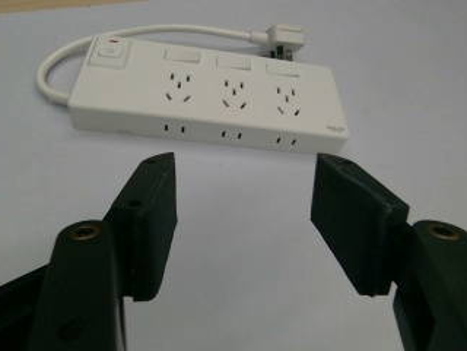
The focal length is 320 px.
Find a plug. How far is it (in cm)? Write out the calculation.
Pixel: (282, 40)
Edges: (254, 43), (302, 43)
Size in the image = 302 - 254 = 48 px
True size ≈ 4.5 cm
Depth = focal length × true size / size in the image = 320 × 4.5 / 48 = 30.0 cm
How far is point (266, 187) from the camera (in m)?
0.24
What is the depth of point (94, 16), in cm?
31.9
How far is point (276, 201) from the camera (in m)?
0.23
